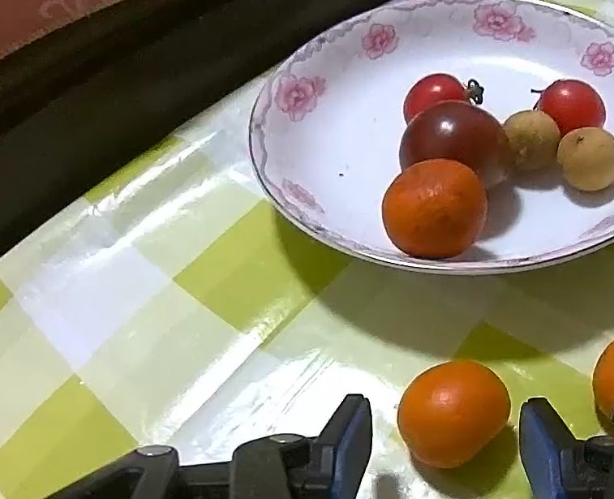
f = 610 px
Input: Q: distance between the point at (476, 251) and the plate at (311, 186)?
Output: 0.073 m.
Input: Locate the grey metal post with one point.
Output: No grey metal post in this image.
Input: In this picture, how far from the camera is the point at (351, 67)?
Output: 0.292 m.
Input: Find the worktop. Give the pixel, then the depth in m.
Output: (115, 274), 0.252 m
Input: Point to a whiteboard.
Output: No whiteboard in view.
